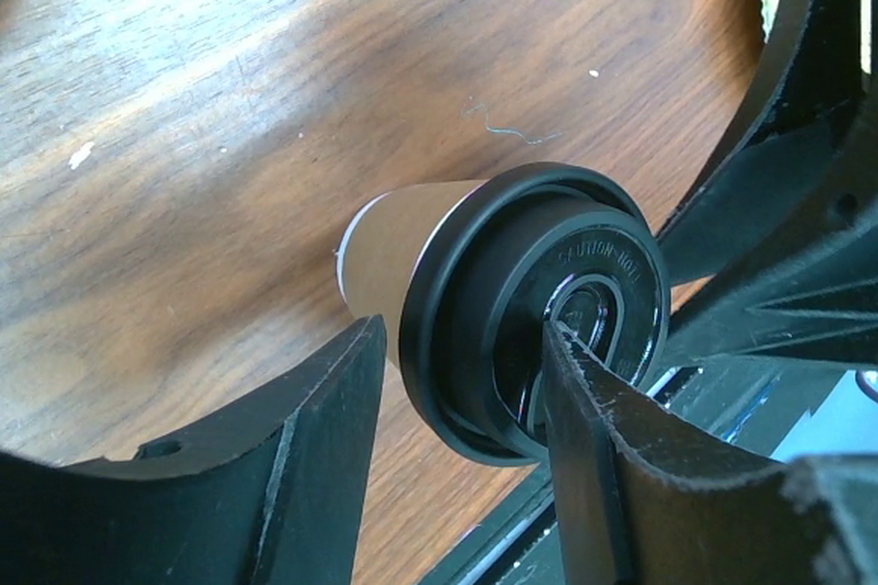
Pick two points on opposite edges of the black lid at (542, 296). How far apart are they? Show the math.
Physical size ≈ 7.8 cm
Opposite edges: (414, 401), (641, 216)
Size in pixels = √((641 − 414)² + (401 − 216)²) = 293 px
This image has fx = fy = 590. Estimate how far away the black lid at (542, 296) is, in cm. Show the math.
Distance = focal length × physical size ÷ size in pixels = 590 × 7.8 ÷ 293 = 15.7 cm
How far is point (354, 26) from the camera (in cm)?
21.9
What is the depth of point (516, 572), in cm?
30.4
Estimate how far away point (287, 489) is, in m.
0.074
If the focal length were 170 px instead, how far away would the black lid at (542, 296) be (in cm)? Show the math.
Distance = focal length × physical size ÷ size in pixels = 170 × 7.8 ÷ 293 = 4.5 cm
